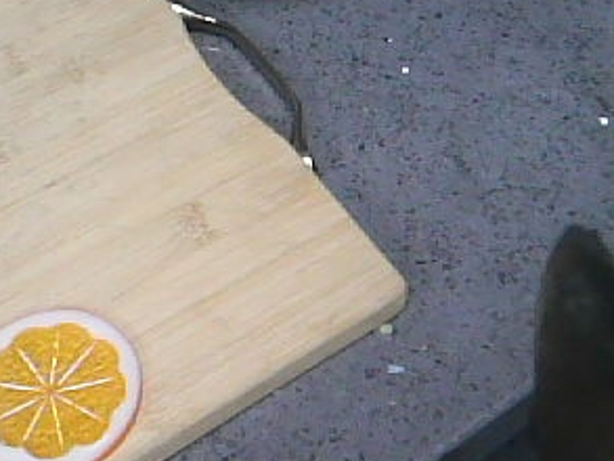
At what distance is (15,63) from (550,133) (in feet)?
0.713

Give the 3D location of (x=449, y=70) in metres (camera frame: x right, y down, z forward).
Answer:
(0.059, -0.067, 0.430)

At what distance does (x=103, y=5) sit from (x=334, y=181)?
129 millimetres

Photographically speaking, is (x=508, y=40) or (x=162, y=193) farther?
(x=508, y=40)

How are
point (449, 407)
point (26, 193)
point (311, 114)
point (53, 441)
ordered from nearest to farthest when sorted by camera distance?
point (53, 441) → point (449, 407) → point (26, 193) → point (311, 114)

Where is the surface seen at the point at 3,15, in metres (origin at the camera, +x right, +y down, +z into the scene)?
(-0.131, -0.092, 0.428)

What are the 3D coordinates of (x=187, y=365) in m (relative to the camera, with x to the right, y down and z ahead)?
(-0.039, 0.044, 0.341)

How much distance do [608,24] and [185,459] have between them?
25.5cm

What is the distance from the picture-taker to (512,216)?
1.280 feet

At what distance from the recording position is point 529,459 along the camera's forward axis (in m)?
0.403

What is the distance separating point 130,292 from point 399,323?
0.094 metres

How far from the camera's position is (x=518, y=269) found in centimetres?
37.8

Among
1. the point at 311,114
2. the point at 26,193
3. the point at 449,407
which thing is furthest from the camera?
the point at 311,114

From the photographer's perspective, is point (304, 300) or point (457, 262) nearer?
point (304, 300)

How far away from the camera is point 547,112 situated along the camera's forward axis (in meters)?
0.417

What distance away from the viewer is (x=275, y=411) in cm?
34.8

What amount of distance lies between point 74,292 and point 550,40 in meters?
0.225

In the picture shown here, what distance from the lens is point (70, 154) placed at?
387 millimetres

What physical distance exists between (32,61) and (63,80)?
0.018m

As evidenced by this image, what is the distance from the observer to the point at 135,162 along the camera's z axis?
386 millimetres

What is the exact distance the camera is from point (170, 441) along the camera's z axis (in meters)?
0.331

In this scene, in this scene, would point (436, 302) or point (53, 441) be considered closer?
point (53, 441)

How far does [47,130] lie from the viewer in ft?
1.291
